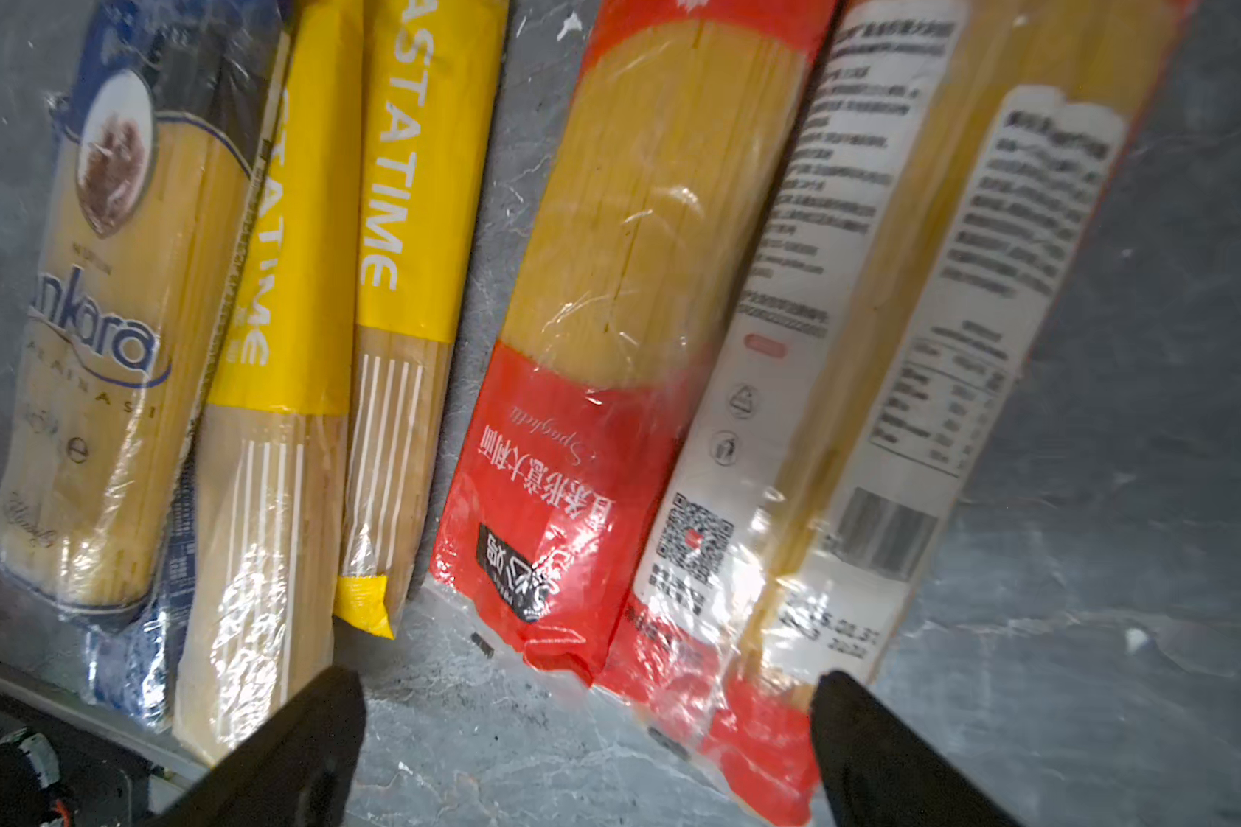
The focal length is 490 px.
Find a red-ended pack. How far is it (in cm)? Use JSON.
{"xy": [708, 37], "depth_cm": 15.0}
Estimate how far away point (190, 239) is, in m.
0.18
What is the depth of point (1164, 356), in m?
0.14
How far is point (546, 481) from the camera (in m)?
0.18
